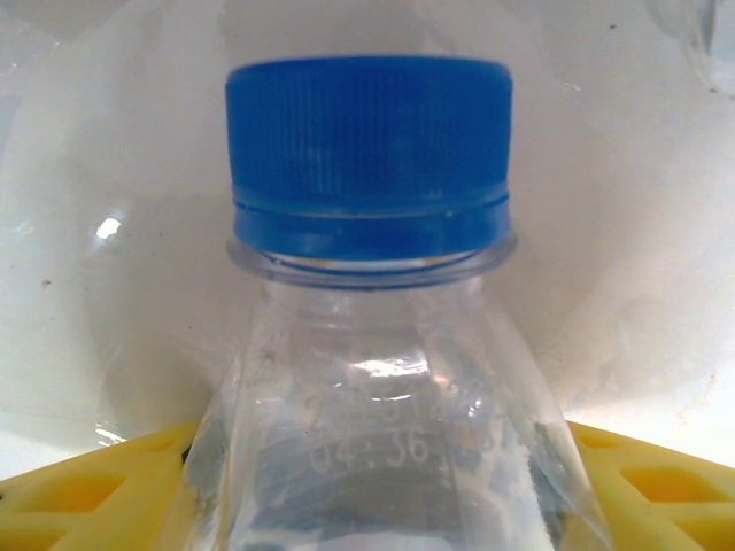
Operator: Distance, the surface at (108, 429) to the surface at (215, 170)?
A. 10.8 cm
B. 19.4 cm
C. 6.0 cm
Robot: C
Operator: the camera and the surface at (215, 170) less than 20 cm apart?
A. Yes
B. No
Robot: A
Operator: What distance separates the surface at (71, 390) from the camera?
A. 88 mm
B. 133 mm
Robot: A
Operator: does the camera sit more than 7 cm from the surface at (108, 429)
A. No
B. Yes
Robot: B
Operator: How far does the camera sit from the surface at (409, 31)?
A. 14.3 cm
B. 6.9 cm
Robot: B
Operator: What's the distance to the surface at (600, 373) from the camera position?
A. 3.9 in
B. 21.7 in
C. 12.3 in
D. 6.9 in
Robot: A
